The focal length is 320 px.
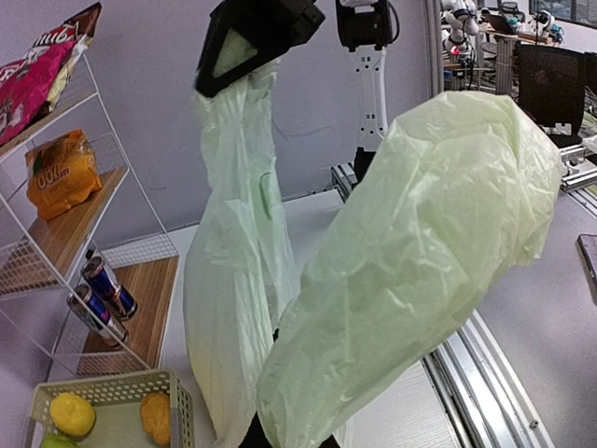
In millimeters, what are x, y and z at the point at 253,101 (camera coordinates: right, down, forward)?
(-30, -96, 247)

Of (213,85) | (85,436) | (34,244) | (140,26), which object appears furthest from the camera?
(140,26)

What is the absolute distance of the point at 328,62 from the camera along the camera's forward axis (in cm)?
66.5

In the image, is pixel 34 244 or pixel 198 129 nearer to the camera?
pixel 34 244

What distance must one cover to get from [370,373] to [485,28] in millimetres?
3450

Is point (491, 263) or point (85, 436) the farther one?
point (85, 436)

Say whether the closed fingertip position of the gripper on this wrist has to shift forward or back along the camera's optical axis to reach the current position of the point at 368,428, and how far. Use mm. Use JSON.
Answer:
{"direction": "forward", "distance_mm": 249}

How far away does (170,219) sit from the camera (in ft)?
2.665

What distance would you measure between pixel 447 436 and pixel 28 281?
586 mm

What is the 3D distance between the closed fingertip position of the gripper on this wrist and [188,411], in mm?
397

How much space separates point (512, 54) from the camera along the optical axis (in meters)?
2.012

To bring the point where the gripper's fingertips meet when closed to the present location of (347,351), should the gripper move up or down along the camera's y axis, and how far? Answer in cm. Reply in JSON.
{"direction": "up", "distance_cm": 2.3}

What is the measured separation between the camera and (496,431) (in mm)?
277

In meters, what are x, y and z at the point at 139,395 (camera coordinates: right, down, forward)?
(-0.236, 0.276, 0.409)

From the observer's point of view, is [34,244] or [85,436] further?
[85,436]

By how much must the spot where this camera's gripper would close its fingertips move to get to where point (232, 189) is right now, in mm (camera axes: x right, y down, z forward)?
(-42, -75, 142)

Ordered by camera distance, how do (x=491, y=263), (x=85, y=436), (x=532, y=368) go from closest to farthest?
1. (x=491, y=263)
2. (x=532, y=368)
3. (x=85, y=436)

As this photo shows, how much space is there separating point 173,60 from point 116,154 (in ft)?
0.875

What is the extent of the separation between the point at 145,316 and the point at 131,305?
36mm

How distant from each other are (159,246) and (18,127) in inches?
19.12

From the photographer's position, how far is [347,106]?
73.2 cm

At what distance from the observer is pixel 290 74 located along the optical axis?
26.24 inches

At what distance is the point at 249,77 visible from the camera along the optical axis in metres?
0.242

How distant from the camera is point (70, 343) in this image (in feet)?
1.760

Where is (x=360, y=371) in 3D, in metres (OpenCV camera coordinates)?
(0.016, 0.035, 0.066)

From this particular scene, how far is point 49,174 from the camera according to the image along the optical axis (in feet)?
1.382

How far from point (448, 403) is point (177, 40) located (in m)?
0.804
